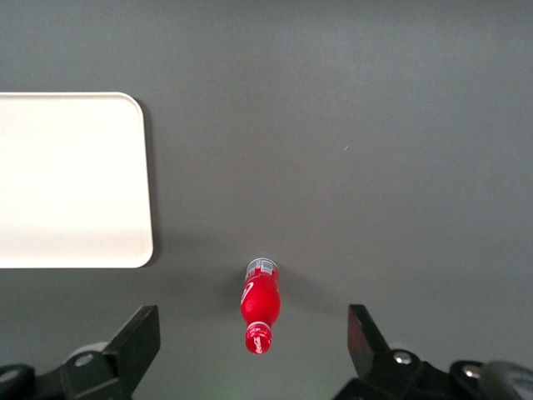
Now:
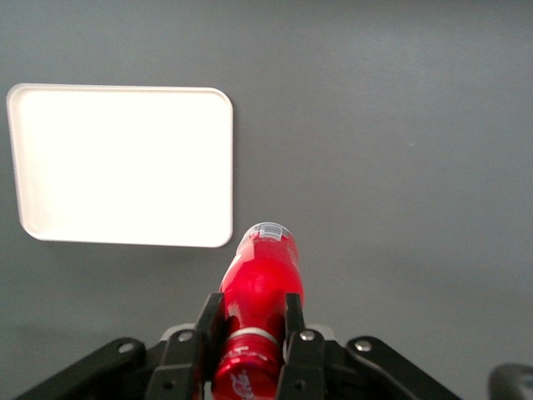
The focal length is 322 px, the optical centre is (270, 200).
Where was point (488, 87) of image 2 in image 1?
[424, 84]
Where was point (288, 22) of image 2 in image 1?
[201, 14]
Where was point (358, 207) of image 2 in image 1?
[291, 217]
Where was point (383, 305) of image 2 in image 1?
[324, 321]
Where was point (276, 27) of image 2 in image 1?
[187, 20]
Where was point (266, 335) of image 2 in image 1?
moved
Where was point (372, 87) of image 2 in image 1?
[299, 86]
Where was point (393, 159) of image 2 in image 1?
[326, 164]
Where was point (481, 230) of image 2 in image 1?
[424, 237]
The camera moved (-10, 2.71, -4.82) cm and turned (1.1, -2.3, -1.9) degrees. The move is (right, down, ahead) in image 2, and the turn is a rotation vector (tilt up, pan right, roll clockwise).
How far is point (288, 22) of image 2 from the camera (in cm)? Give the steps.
In image 1: (201, 14)
Lens distortion: small
Without the rotation = (201, 14) rotated by (-1.1, 2.3, 1.9) degrees = (221, 22)
Disparity in x = 221 - 288 = -67 px
Pixels from centre = 221 - 270 = -49 px
Depth = (focal length · move right - pixels from centre · move ahead) / disparity = (322 · (-10) - (-49) · (-4.82)) / (-67) = (-3220 - 236.18) / (-67) = -3456.18 / (-67) = 51.6 cm
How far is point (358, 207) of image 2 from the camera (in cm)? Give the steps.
In image 1: (291, 217)
Lens distortion: small
Without the rotation = (291, 217) rotated by (-1.1, 2.3, 1.9) degrees = (303, 224)
Disparity in x = 303 - 358 = -55 px
Pixels from centre = 303 - 270 = 33 px
Depth = (focal length · move right - pixels from centre · move ahead) / disparity = (322 · (-10) - 33 · (-4.82)) / (-55) = (-3220 - (-159.06)) / (-55) = -3060.94 / (-55) = 55.7 cm
